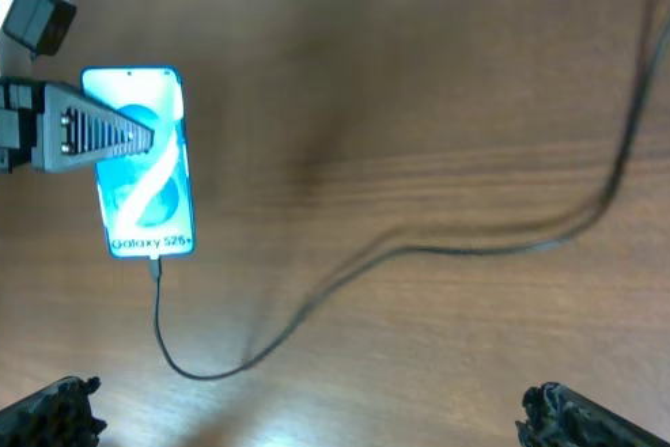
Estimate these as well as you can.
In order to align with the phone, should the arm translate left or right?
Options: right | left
left
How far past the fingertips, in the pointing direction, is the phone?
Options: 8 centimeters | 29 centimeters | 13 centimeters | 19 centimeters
29 centimeters
